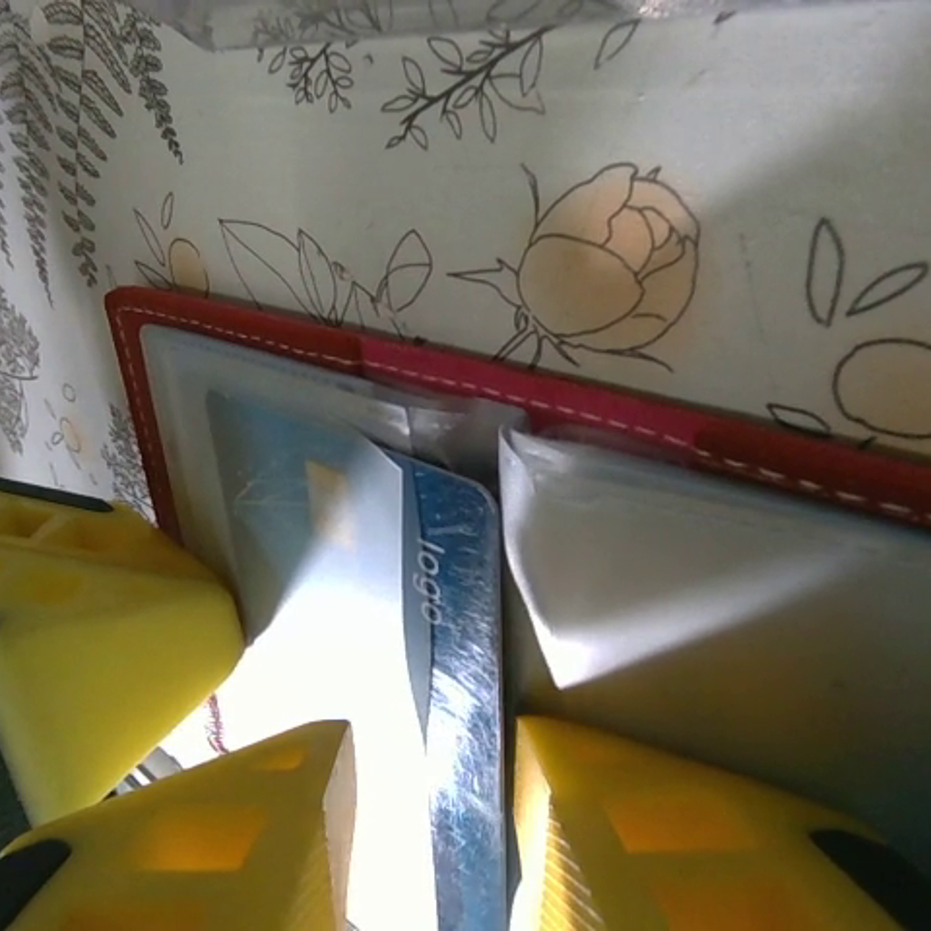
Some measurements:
Input: If the column index for the grey pockets @ (732, 641) were accidentally copied from the blue card @ (456, 621), would it be too small or too large, with columns numbered left to right?
Output: too small
Input: If the blue card @ (456, 621) and the grey pockets @ (732, 641) were packed in a box in reverse order from how the photo shows them, which side would the grey pockets @ (732, 641) be on, right or left?
Output: left
